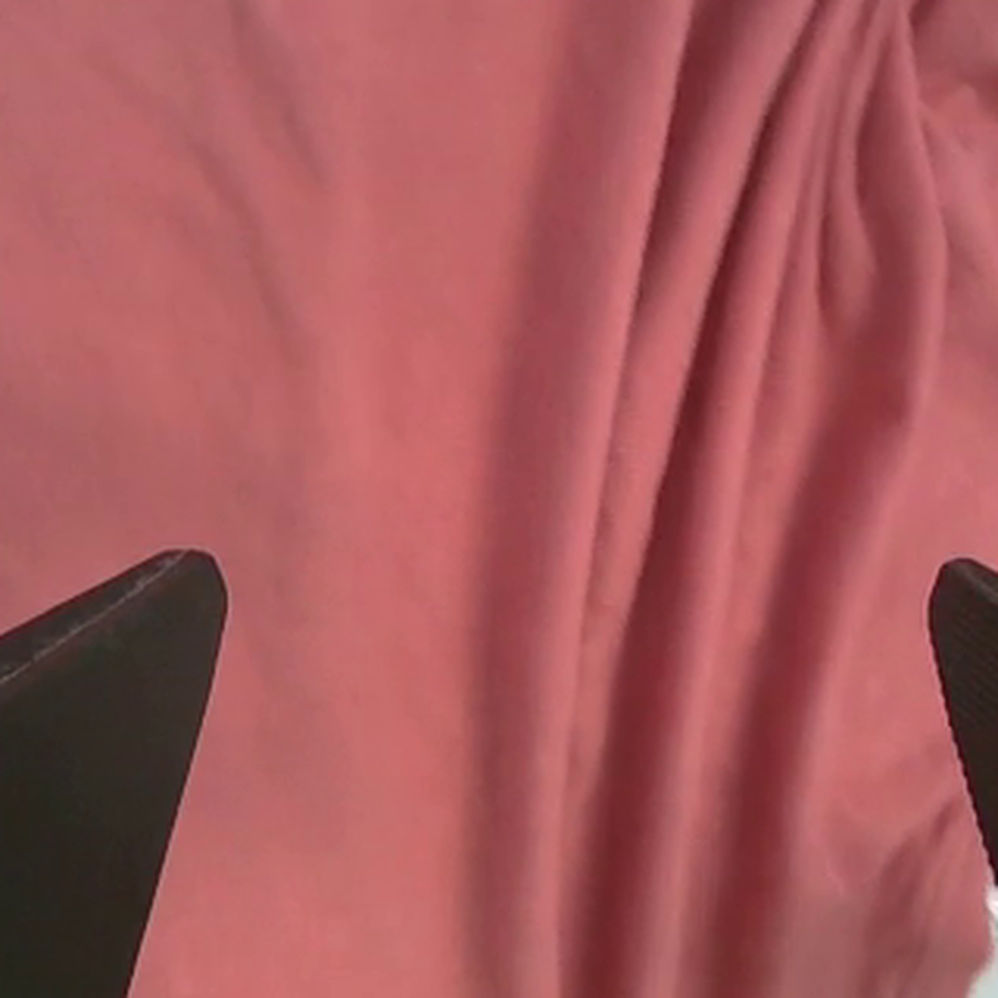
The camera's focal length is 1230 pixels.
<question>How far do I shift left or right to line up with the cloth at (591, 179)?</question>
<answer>In the left-right direction, the cloth at (591, 179) is displaced from the claw by 0.004 m to the right.</answer>
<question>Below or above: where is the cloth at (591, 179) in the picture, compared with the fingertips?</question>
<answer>The cloth at (591, 179) appears above the fingertips in the picture.</answer>
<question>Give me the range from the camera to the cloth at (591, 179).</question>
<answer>Relative to the camera, the cloth at (591, 179) sits at a depth of 0.279 m.</answer>
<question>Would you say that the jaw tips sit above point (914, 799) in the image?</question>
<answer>Yes.</answer>
